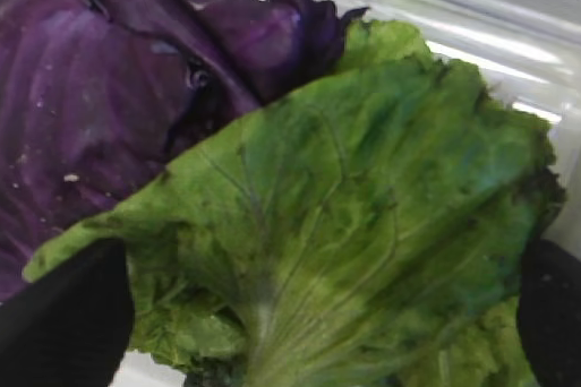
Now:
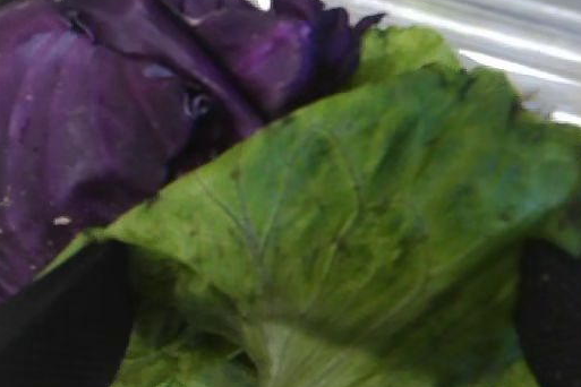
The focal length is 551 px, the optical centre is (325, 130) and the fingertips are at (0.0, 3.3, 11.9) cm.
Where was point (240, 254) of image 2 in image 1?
[246, 219]
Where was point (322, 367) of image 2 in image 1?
[304, 327]
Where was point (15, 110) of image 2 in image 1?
[35, 78]
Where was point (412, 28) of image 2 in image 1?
[393, 22]
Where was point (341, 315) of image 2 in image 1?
[322, 274]
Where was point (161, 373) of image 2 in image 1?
[154, 323]
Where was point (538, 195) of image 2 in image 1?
[495, 172]
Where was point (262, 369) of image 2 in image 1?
[252, 330]
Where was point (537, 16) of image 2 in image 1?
[504, 15]
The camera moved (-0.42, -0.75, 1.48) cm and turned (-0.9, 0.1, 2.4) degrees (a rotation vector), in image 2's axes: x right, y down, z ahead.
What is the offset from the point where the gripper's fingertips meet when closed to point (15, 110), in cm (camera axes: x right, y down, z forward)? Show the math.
In image 1: (35, 78)
Lens distortion: small
Corrected for the turn = (35, 78) rotated by (0.9, -0.1, -2.4) degrees = (31, 81)
Disparity in y = 81 − 110 = -29 px
Pixels from centre = 81 − 130 = -49 px
Depth = (focal length × move down − pixels from centre × move ahead) / disparity = (551 × (-0.75) − (-49) × 1.48) / (-29) = (-413.25 − (-72.52)) / (-29) = -340.73 / (-29) = 11.7 cm
Right of the camera = (x − centre x) × depth / focal length = (15 − 325) × 11.7 / 551 = -6.6 cm
Down from the camera = (y − centre y) × depth / focal length = (110 − 130) × 11.7 / 551 = -0.4 cm
Offset = (right, down, depth) − fingertips = (-6.6, -0.4, 11.7) − (0.0, 3.3, 11.9) = (-6.6, -3.7, -0.2) cm
Would the fingertips close on that exact spot? no
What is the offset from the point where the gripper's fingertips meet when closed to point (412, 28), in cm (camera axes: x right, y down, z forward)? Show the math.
In image 1: (393, 22)
Lens distortion: small
Corrected for the turn = (393, 22) rotated by (0.9, -0.1, -2.4) degrees = (387, 10)
Disparity in x = 387 − 412 = -25 px
Pixels from centre = 387 − 325 = 62 px
Depth = (focal length × move right − pixels from centre × move ahead) / disparity = (551 × (-0.42) − 62 × 1.48) / (-25) = (-231.42 − 91.76) / (-25) = -323.18 / (-25) = 12.9 cm
Right of the camera = (x − centre x) × depth / focal length = (412 − 325) × 12.9 / 551 = 2.0 cm
Down from the camera = (y − centre y) × depth / focal length = (28 − 130) × 12.9 / 551 = -2.4 cm
Offset = (right, down, depth) − fingertips = (2.0, -2.4, 12.9) − (0.0, 3.3, 11.9) = (2.0, -5.7, 1.0) cm
Would the fingertips close on that exact spot? no
